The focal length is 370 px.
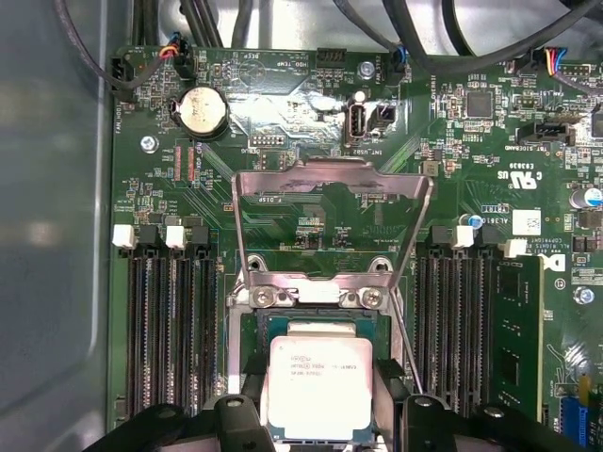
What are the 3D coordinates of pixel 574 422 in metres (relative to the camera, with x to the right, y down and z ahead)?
(0.119, 0.084, 0.161)

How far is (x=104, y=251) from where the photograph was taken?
0.158m

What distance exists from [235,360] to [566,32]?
0.224 m

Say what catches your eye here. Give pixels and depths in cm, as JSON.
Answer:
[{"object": "open socket", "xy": [250, 337], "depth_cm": 16.3}, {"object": "cpu", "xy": [319, 391], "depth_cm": 15.4}, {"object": "load plate", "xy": [330, 173], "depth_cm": 16.4}]

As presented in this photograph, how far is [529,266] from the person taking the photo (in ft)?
0.458

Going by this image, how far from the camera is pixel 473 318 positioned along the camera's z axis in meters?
0.163

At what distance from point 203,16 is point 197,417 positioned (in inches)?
6.71

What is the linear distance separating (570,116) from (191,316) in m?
0.192

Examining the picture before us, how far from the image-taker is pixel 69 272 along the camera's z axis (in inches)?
5.40

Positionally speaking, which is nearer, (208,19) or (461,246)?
(461,246)

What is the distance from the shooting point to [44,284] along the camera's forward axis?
0.124 meters

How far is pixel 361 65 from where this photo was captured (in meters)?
0.166

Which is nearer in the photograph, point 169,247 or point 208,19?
point 169,247

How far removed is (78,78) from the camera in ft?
0.461

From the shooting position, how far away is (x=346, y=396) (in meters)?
0.154

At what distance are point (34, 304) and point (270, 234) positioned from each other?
89 millimetres

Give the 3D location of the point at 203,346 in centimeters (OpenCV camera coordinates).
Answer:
(-4.2, 5.0, 16.2)
